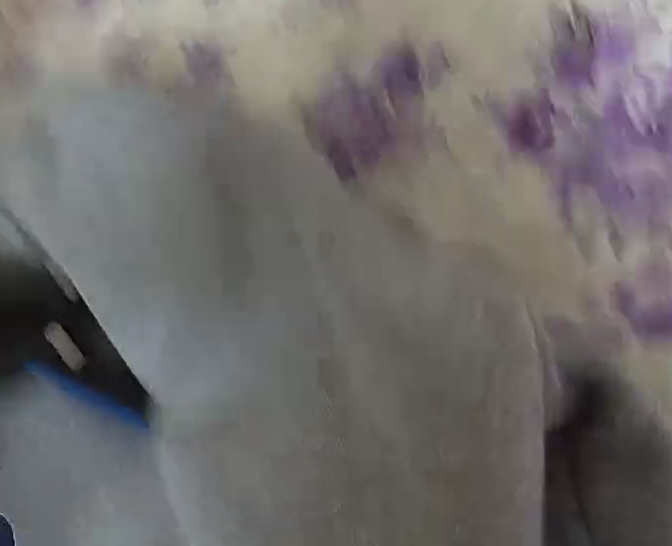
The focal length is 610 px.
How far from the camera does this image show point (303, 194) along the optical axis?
151 millimetres

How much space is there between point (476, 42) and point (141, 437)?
0.16 m

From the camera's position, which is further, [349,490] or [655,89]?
[655,89]

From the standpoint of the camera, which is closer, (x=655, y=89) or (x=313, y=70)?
(x=655, y=89)

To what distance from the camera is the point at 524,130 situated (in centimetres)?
15.4

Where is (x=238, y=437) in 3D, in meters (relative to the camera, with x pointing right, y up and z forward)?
(-0.021, -0.037, 0.132)

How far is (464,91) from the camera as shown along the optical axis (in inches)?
6.62

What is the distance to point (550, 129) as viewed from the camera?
0.492ft

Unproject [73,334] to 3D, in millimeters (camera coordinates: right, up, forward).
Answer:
(-87, -19, 191)

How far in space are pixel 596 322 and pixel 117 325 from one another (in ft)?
0.41

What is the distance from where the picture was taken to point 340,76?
0.20 m

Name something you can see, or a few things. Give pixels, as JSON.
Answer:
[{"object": "pants", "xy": [303, 471]}]

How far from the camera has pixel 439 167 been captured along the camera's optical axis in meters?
0.17

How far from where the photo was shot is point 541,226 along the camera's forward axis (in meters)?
0.14

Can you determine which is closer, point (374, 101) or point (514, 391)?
point (514, 391)

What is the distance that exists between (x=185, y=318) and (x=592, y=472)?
106 millimetres

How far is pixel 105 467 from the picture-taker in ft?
0.63
